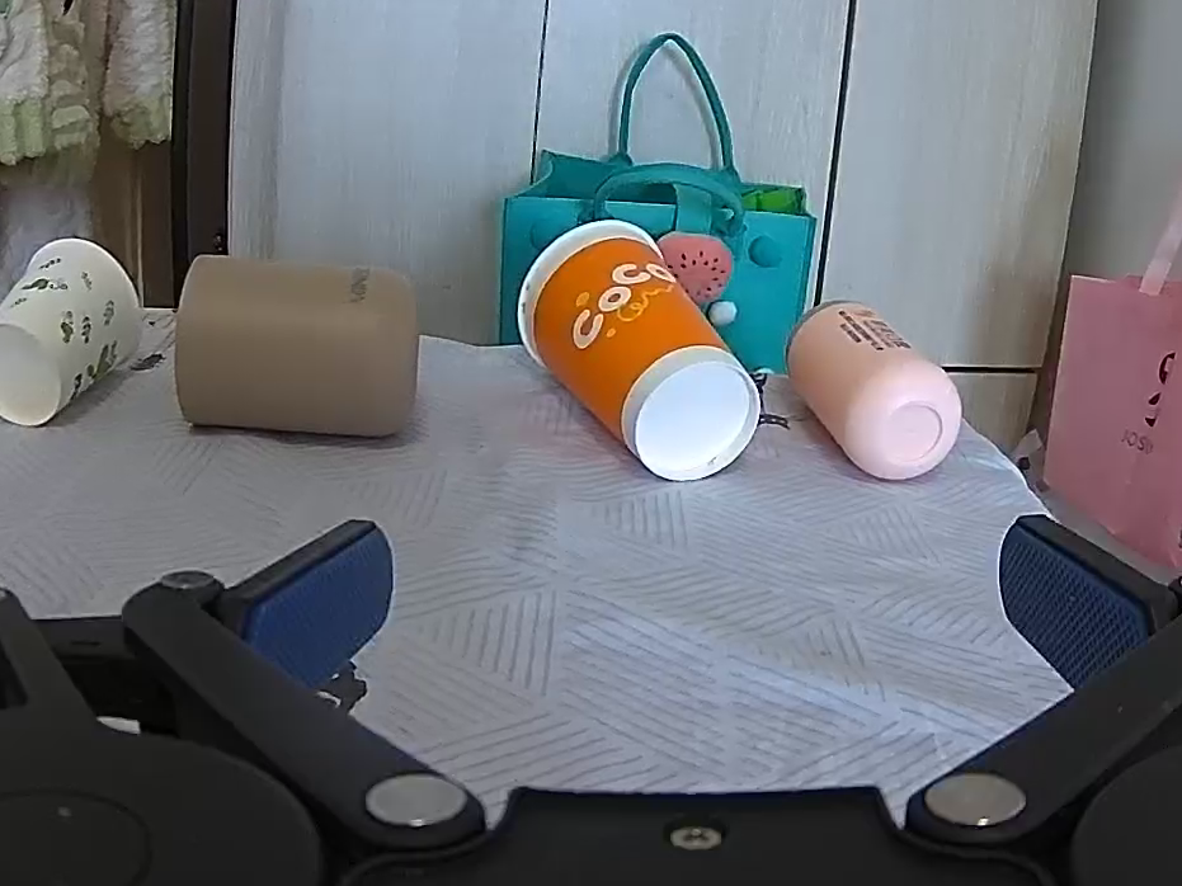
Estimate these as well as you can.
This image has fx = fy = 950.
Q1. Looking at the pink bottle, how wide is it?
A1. About 0.054m.

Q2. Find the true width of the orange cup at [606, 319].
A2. Somewhere near 0.070m.

